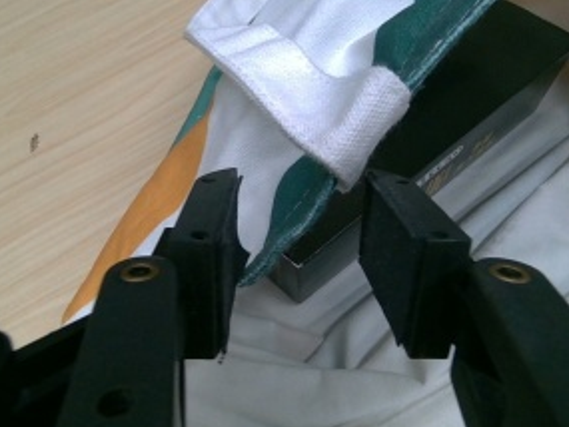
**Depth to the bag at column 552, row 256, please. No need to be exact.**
20 cm

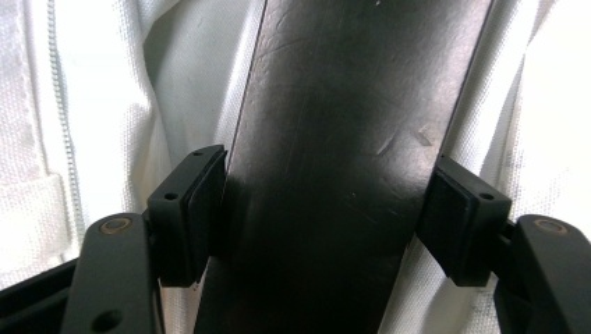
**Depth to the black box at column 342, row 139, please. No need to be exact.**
7 cm

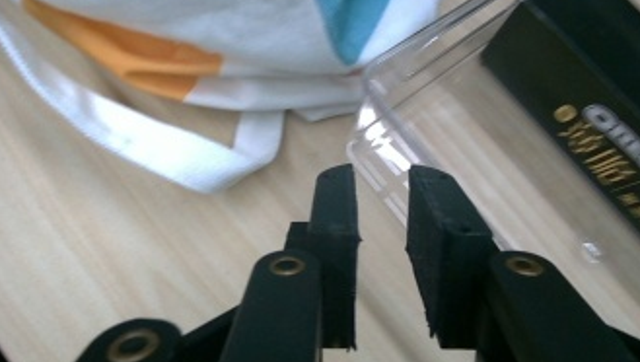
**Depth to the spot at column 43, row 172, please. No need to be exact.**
21 cm

